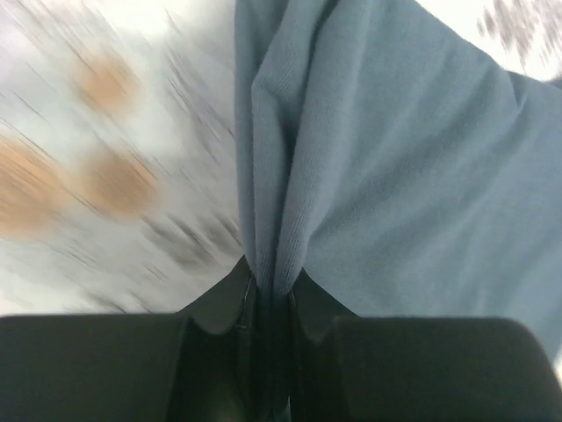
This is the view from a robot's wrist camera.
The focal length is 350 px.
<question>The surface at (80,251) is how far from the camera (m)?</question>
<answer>0.146 m</answer>
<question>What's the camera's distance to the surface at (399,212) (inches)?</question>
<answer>6.2 in</answer>
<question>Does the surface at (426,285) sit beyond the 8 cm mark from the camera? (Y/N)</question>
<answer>Y</answer>
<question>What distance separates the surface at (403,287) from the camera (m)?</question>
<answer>0.168 m</answer>
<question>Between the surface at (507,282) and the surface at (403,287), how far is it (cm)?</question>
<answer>8.6 cm</answer>
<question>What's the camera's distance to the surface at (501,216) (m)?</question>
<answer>0.184 m</answer>
